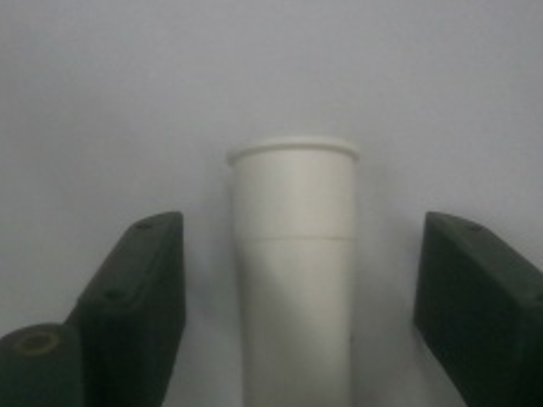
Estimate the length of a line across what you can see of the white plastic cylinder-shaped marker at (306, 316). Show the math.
Physical span: about 1.9 cm
Endpoints: (243, 316), (349, 316)
Span in the image = 349 - 243 = 106 px
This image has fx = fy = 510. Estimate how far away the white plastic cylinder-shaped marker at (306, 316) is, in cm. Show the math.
Depth = focal length * physical span / span in the image = 510 * 1.9 / 106 = 9.1 cm
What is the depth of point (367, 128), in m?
0.116
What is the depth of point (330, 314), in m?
0.090
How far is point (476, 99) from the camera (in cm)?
11.4
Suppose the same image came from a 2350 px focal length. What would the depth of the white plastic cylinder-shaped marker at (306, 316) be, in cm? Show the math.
Depth = focal length * physical span / span in the image = 2350 * 1.9 / 106 = 42.1 cm
